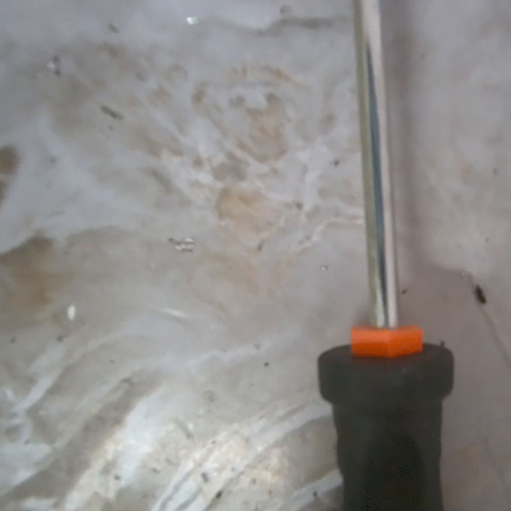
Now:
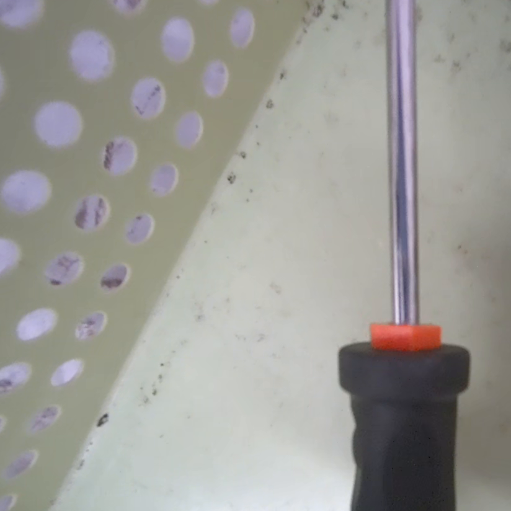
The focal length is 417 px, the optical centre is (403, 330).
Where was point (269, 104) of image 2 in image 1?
out of view
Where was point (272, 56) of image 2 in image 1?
out of view
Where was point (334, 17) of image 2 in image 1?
out of view
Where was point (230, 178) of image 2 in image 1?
out of view
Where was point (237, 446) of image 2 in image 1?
out of view
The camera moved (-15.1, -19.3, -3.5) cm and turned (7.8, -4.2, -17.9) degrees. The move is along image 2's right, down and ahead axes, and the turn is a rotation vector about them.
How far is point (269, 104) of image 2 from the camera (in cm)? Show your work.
In image 1: out of view, so can't triangulate
Depth ≈ 13.6 cm
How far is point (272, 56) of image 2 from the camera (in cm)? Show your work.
In image 1: out of view, so can't triangulate
Depth ≈ 13.0 cm
